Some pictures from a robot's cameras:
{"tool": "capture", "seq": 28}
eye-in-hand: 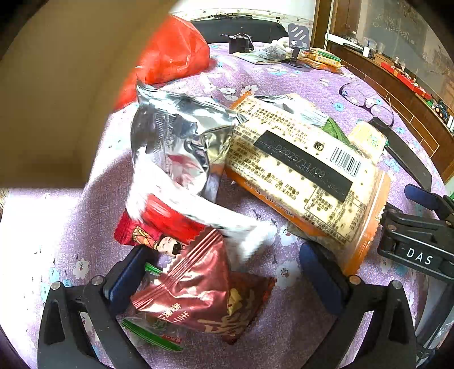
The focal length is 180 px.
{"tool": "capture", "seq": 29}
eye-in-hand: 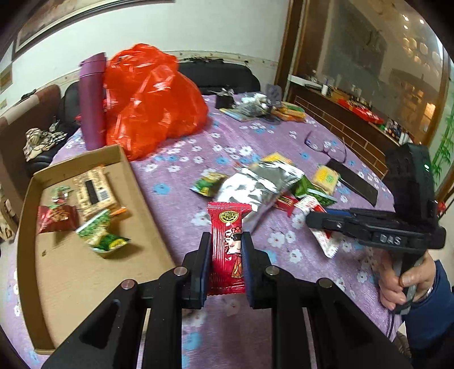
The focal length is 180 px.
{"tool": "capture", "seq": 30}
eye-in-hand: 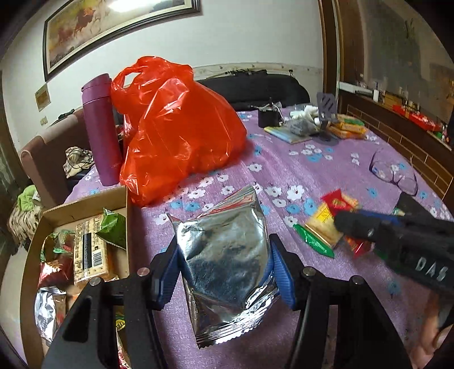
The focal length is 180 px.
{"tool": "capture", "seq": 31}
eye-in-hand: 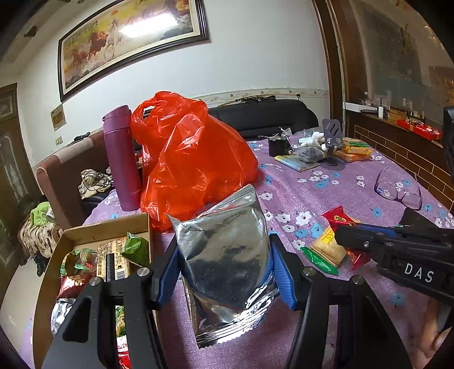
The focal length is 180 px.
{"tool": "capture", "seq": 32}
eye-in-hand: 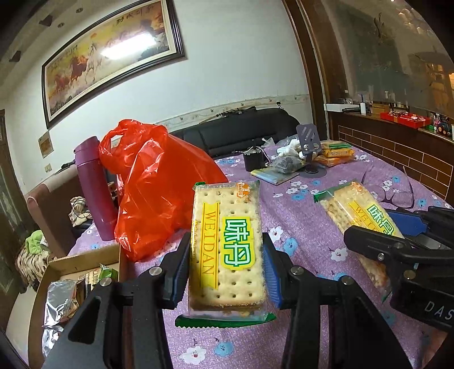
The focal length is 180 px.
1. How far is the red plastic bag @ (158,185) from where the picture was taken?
10.4 inches
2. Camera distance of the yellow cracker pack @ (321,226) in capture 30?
7.0 inches
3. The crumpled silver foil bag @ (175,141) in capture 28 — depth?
3.1 inches
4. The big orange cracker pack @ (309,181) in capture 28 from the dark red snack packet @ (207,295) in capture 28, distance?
2.9 inches
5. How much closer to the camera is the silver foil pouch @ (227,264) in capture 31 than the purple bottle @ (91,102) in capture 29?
6.4 inches
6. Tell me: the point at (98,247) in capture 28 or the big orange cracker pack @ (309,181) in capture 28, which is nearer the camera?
the big orange cracker pack @ (309,181) in capture 28
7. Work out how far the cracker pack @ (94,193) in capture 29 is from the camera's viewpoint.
7.8 inches
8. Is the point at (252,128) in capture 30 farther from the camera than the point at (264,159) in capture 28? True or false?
true
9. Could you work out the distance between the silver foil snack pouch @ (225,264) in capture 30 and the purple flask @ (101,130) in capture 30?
13.0 inches
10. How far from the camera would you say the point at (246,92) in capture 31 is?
60.3 inches
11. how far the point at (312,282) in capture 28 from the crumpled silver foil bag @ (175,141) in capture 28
4.3 inches
